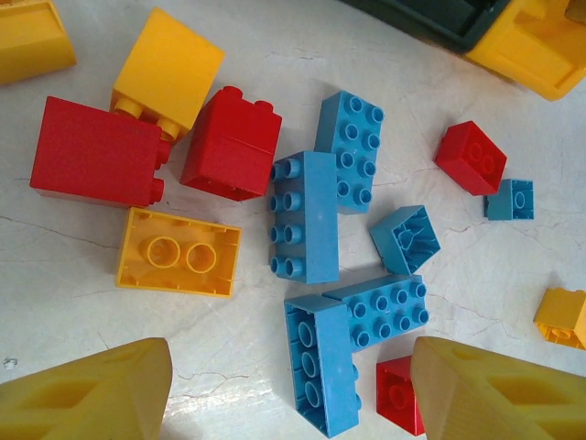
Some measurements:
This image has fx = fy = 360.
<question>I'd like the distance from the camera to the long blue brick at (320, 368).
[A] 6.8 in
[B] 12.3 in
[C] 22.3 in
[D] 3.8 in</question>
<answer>[A]</answer>
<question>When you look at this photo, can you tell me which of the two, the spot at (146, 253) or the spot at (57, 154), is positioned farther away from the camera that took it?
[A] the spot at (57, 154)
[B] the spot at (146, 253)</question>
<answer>[B]</answer>
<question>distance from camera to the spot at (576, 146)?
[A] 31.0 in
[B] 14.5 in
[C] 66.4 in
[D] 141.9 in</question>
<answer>[B]</answer>
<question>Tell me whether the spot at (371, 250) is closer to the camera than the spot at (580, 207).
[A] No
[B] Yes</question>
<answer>[B]</answer>
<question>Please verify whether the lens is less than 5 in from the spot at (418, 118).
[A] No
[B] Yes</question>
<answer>[A]</answer>
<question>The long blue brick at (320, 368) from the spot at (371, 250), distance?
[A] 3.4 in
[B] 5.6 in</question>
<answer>[A]</answer>
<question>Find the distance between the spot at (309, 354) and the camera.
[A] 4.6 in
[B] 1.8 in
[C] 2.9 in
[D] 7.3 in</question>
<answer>[D]</answer>
